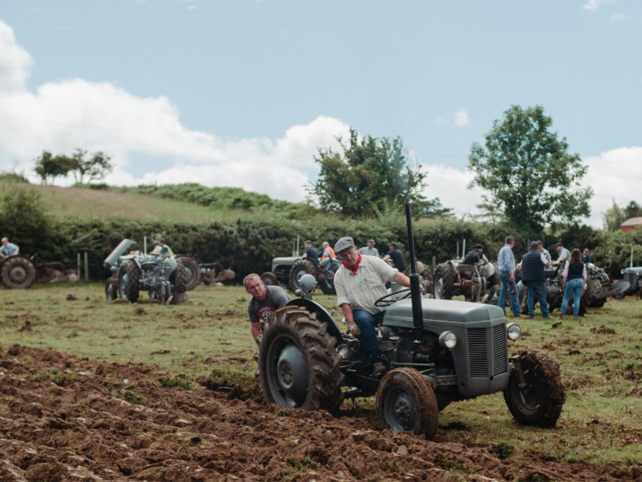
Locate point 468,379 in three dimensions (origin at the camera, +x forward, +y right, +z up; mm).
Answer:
(5574, 1143, -1071)

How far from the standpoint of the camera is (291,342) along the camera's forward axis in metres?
6.54

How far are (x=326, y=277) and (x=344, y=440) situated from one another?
14.9 metres

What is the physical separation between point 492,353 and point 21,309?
13907mm

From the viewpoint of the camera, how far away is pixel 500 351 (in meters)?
5.79

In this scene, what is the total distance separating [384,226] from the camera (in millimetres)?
33104

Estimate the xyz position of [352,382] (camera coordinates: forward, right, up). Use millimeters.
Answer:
(6266, 277, -1230)

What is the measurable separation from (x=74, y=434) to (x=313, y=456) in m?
1.96

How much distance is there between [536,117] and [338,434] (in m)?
44.4

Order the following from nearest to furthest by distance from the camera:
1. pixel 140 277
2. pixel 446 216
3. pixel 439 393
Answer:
pixel 439 393, pixel 140 277, pixel 446 216

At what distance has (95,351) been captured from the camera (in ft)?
34.4

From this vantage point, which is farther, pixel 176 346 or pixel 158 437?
pixel 176 346

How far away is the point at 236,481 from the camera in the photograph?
4.37 metres

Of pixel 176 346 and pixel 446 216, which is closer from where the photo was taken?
pixel 176 346

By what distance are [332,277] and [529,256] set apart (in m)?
6.79

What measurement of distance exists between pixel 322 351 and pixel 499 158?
4227cm

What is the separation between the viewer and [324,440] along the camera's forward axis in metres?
5.24

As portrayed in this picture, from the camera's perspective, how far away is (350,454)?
483 cm

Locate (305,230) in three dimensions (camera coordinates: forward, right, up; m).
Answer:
(30.67, -0.66, 0.45)

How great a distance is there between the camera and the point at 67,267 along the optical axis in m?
27.8

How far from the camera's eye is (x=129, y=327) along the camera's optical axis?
13337 millimetres

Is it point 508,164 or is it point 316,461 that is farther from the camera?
point 508,164

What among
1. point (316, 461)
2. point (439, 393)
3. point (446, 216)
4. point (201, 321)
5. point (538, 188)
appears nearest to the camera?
point (316, 461)
